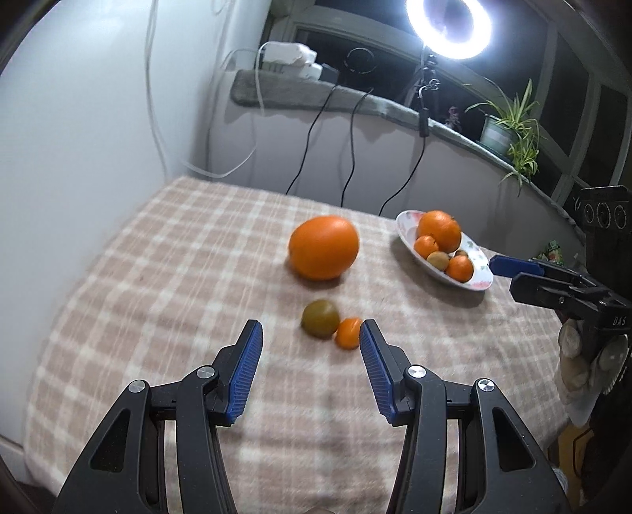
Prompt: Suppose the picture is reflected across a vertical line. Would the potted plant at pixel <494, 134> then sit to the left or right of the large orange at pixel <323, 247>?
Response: left

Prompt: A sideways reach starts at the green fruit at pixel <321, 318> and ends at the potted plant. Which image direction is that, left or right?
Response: right

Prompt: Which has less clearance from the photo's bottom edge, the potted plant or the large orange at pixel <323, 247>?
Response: the large orange

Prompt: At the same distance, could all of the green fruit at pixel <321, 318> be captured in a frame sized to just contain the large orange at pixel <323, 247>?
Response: yes

